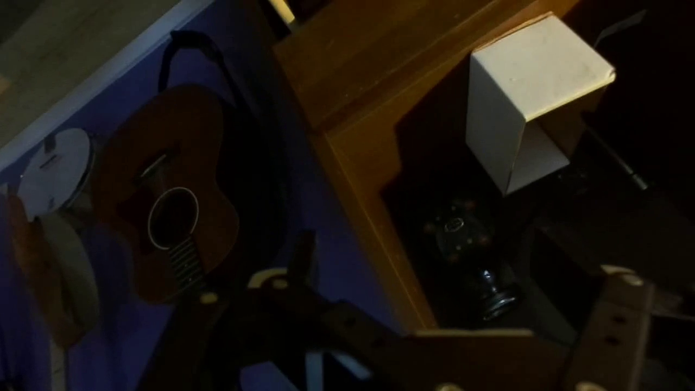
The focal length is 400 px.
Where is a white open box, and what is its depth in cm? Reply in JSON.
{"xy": [540, 71], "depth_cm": 32.9}
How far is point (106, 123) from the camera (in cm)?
125.4
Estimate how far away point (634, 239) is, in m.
0.526
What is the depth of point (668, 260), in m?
0.502
